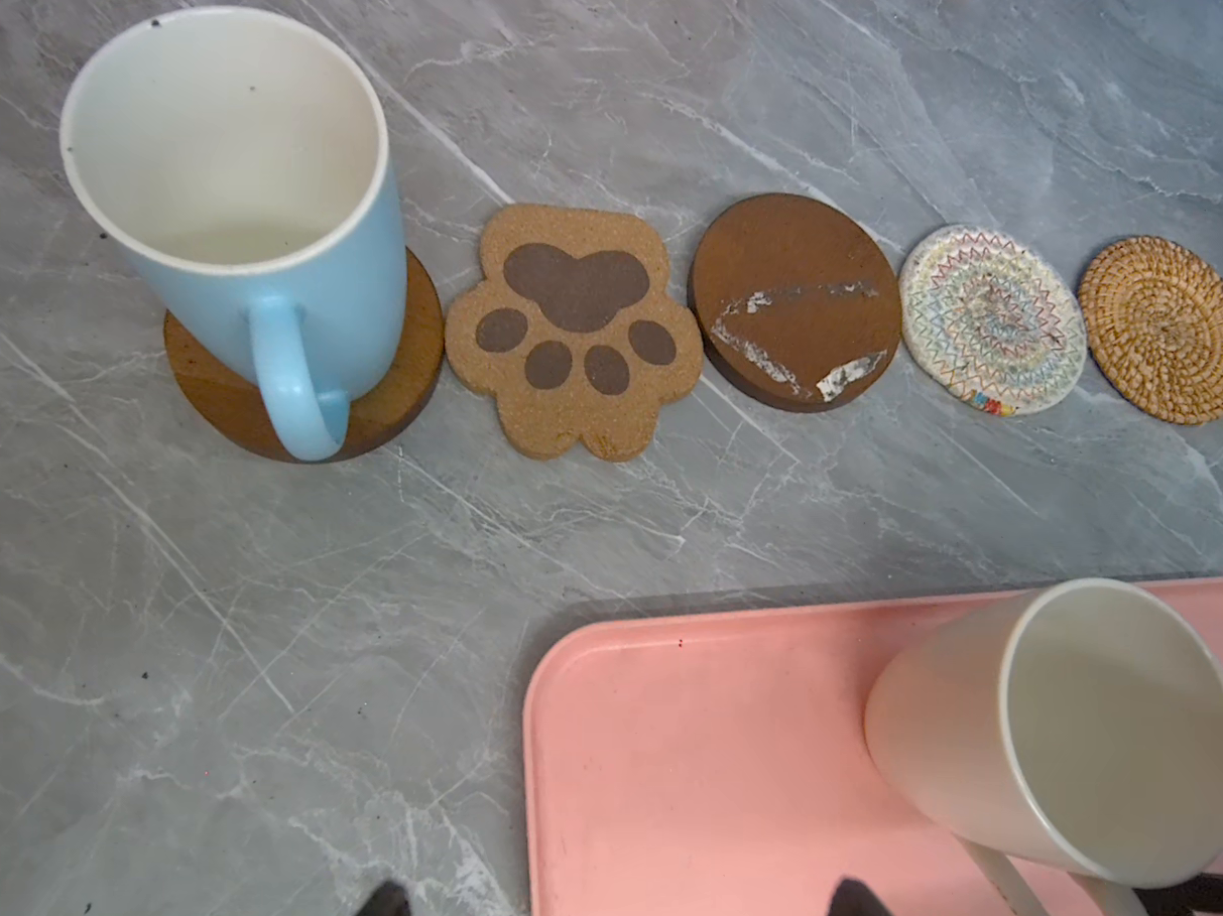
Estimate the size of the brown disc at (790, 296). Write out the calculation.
Real size ≈ 10.8 cm
Edge pixels: (726, 211), (862, 392)
Apparent size = √((862 − 726)² + (392 − 211)²) = 226 px
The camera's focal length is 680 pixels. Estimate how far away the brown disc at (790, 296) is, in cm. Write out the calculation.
Distance from the camera = focal length × real size ÷ apparent size = 680 × 10.8 ÷ 226 = 32.5 cm
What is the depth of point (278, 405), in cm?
18.5
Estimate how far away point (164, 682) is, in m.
0.254
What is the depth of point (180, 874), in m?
0.240
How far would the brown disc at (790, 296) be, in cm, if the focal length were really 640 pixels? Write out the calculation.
Distance from the camera = focal length × real size ÷ apparent size = 640 × 10.8 ÷ 226 = 30.6 cm
